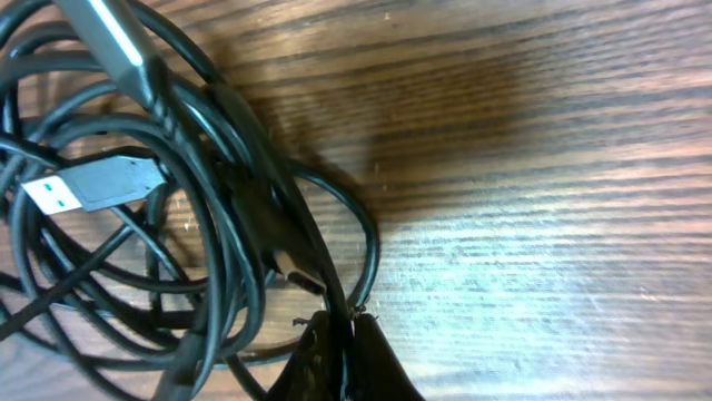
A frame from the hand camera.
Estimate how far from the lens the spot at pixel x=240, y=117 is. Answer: 9.4 cm
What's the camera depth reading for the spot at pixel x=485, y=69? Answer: 9.0 cm
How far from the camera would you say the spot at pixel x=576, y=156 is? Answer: 9.2 cm
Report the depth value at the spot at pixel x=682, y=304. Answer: 9.9 cm
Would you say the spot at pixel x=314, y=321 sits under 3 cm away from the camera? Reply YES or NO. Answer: NO
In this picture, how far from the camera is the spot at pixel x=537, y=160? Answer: 9.5 cm
